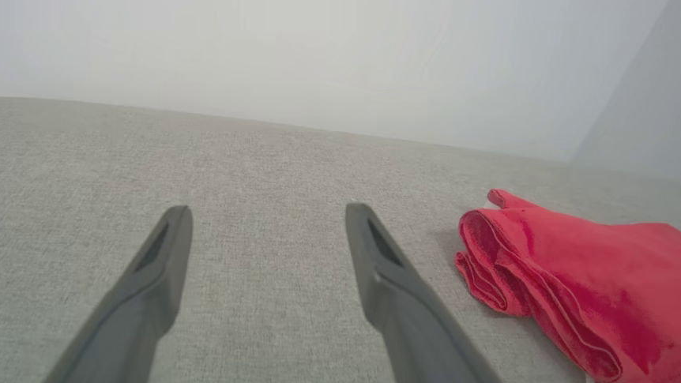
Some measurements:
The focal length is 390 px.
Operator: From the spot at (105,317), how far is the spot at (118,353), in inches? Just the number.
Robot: 0.3
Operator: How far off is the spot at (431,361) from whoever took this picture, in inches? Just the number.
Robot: 2.6
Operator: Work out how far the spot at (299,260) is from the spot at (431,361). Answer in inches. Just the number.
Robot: 7.9
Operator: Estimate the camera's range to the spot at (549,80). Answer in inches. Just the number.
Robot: 27.8
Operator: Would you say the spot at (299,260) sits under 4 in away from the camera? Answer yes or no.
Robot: no
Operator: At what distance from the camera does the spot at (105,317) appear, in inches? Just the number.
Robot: 2.5
